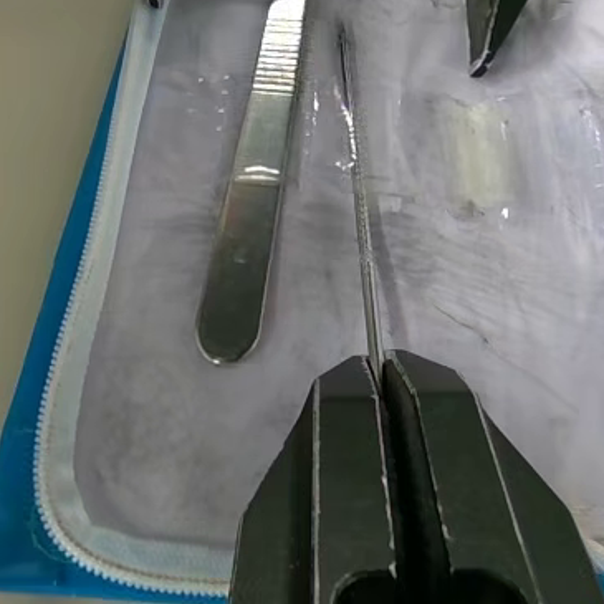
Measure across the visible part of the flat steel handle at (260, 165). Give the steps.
Actual size ≈ 1.1 cm
Opposite edges: (233, 160), (285, 170)
Size in the image = √((285 − 233)² + (170 − 160)²) = 53 px
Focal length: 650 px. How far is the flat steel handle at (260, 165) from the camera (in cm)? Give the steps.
Depth = focal length × actual size / size in the image = 650 × 1.1 / 53 = 13.5 cm
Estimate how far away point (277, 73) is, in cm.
14.3
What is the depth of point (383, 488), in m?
0.063
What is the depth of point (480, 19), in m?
0.150
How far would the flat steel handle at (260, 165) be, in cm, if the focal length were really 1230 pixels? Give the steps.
Depth = focal length × actual size / size in the image = 1230 × 1.1 / 53 = 25.5 cm
